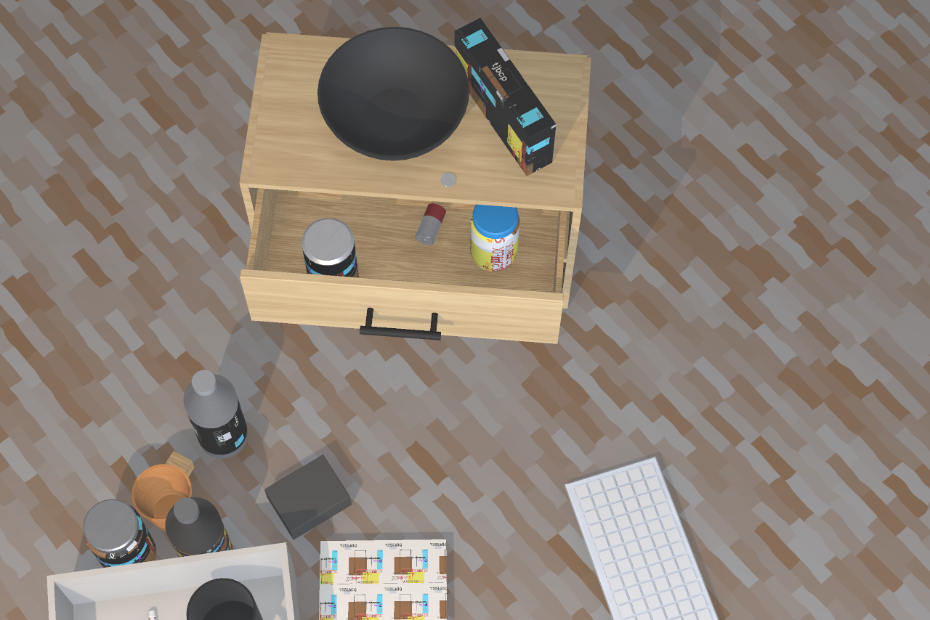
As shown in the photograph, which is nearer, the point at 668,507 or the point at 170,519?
the point at 170,519

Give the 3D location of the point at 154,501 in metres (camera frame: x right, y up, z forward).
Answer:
(-0.415, -0.256, 2.295)

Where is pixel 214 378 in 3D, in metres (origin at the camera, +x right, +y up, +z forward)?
(-0.316, -0.087, 2.165)

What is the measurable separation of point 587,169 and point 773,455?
50.3 centimetres

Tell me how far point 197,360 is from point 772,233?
2.758 feet

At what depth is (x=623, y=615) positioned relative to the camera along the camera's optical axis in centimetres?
223.1

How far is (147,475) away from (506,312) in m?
0.521

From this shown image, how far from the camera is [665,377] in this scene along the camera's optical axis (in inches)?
93.87

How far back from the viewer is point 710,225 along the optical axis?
2480 mm

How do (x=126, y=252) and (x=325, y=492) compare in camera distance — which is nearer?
(x=325, y=492)

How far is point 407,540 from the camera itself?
2268 mm

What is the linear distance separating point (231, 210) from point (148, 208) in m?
0.120

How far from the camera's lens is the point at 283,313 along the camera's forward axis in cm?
221.3

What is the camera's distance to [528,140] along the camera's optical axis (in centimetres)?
208.2

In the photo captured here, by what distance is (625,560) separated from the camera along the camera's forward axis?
2261mm

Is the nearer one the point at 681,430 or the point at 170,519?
the point at 170,519

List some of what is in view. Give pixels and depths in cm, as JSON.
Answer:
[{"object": "battery", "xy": [430, 223], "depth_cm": 226.9}]

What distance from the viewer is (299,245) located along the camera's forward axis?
2284 millimetres
